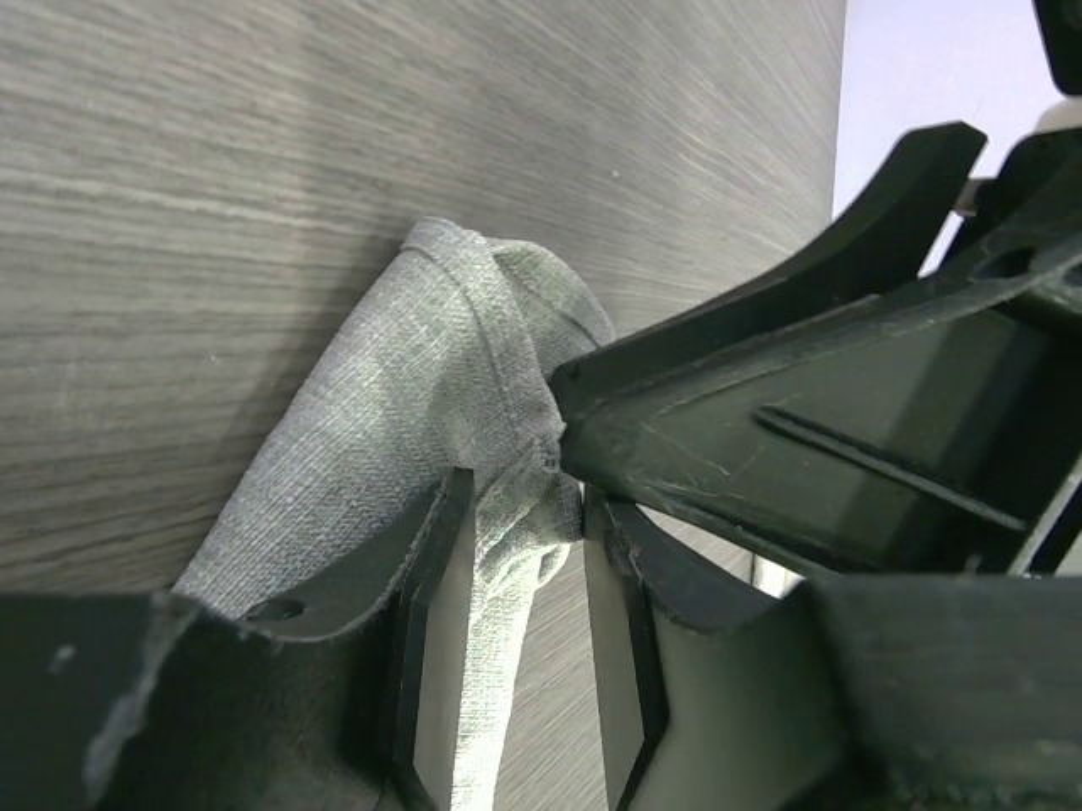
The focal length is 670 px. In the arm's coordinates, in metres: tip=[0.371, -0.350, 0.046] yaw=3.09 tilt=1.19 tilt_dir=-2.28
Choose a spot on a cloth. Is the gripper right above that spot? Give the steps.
Cloth: at (426, 384)
Spot straight below the gripper: (527, 490)
Offset right in the image: about -0.018 m
Offset up in the image: about 0.023 m
Image right, in the arm's axes = (cos(yaw), sin(yaw)) = (cos(3.09), sin(3.09)) = (-0.999, 0.052)
Image up, in the arm's axes = (-sin(yaw), cos(yaw)) = (-0.052, -0.999)
Move = offset right * image right + offset up * image up = -0.018 * (-0.999, 0.052) + 0.023 * (-0.052, -0.999) = (0.017, -0.024) m
New position = tip + move = (0.371, -0.350) + (0.017, -0.024) = (0.388, -0.374) m
Length of the move = sqrt(0.017^2 + (-0.024)^2) = 0.029 m
Lined up (within 0.02 m)? 0.029 >= 0.02, so no
